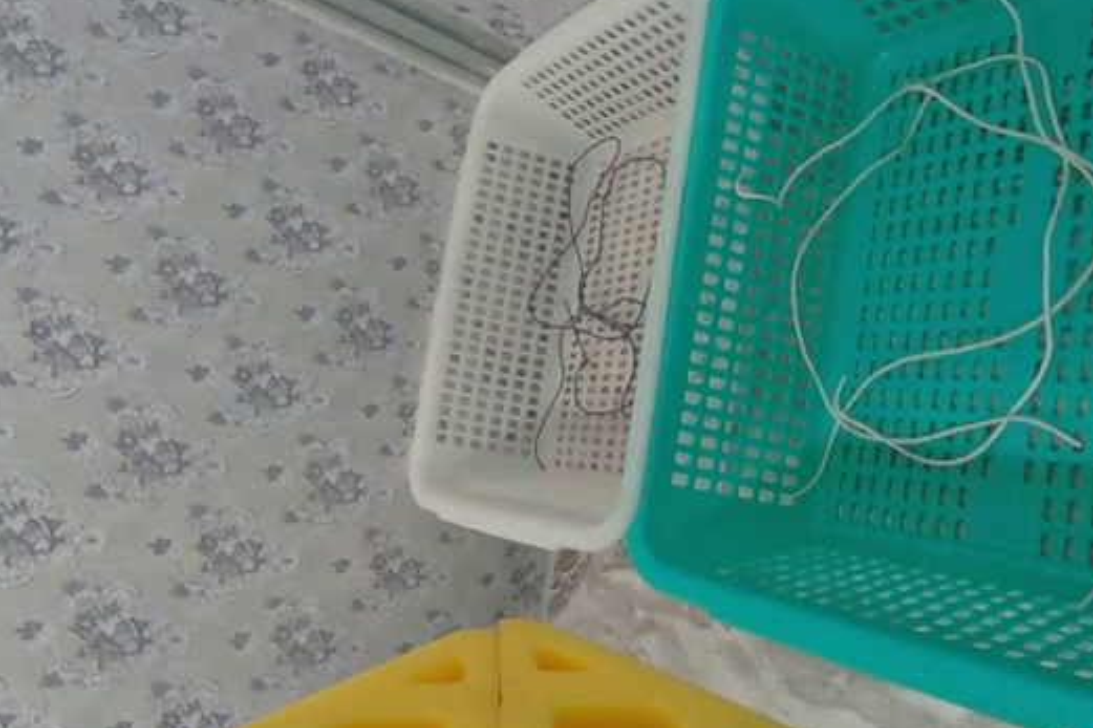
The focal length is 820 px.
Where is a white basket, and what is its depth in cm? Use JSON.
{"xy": [615, 72], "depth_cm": 58.2}
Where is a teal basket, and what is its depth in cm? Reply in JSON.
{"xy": [940, 580], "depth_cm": 35.8}
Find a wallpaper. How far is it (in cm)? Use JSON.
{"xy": [131, 223], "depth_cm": 53.4}
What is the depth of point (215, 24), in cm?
57.0
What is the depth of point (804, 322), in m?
0.449
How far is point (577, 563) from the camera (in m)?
0.596
